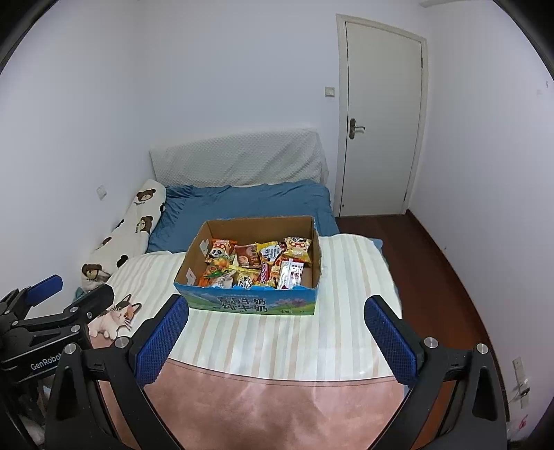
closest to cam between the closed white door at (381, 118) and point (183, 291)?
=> Point (183, 291).
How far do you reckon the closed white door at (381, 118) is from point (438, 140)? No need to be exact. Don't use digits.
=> Sixty centimetres.
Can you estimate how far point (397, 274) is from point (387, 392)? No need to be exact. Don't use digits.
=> One hundred forty-five centimetres.
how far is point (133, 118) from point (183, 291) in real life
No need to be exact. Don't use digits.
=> One hundred sixty-nine centimetres.
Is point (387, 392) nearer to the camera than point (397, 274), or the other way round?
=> Point (387, 392).
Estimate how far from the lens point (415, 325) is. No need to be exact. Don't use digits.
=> One hundred fifteen centimetres.
